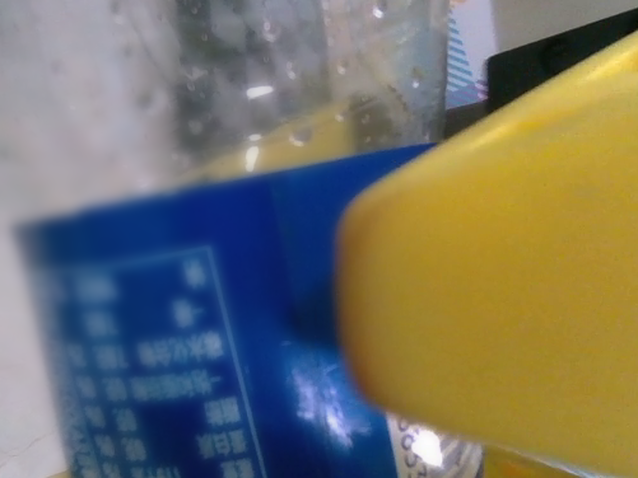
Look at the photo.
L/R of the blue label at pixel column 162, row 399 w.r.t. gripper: left
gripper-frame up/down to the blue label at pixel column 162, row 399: 4 cm up
